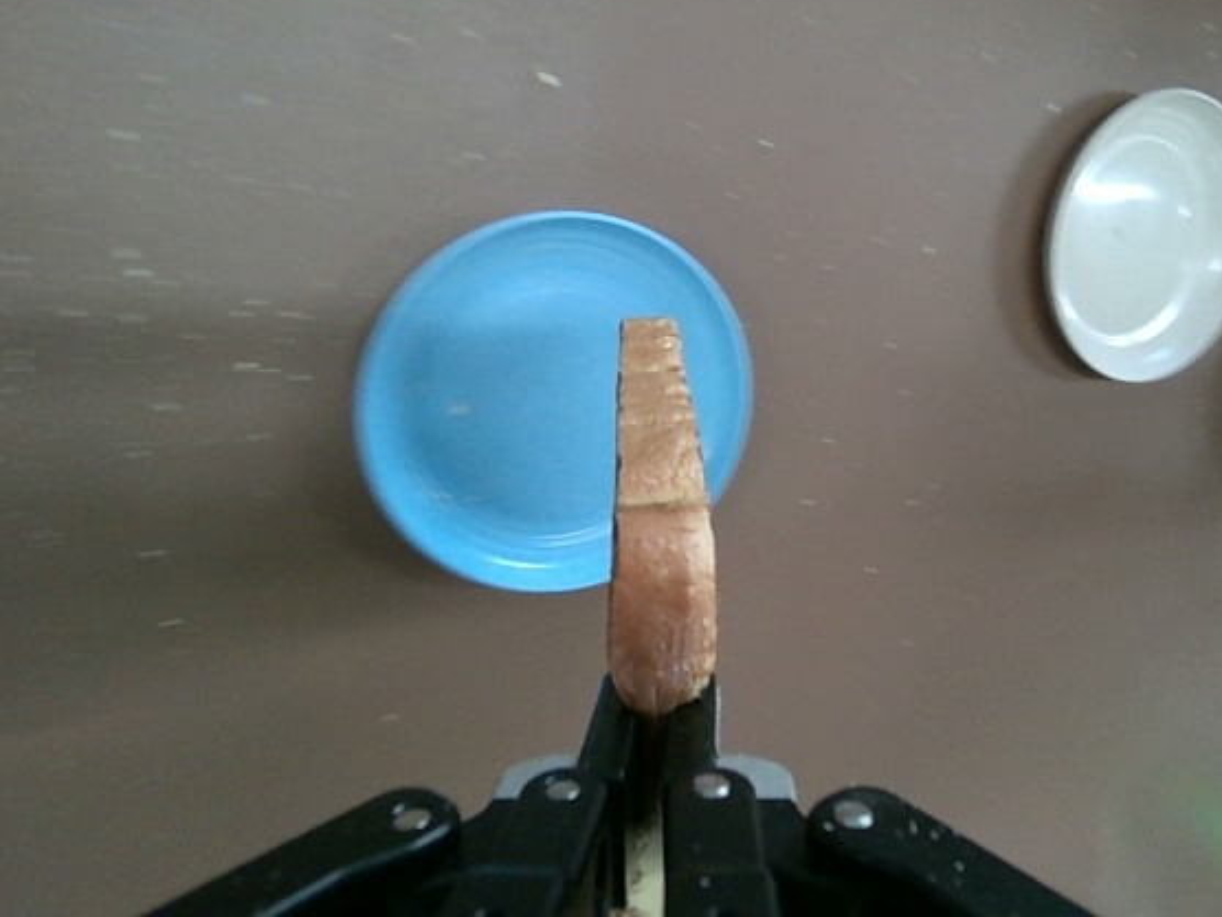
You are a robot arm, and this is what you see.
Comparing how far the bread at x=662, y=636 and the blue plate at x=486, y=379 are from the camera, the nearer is the bread.
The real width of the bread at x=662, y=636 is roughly 15mm.
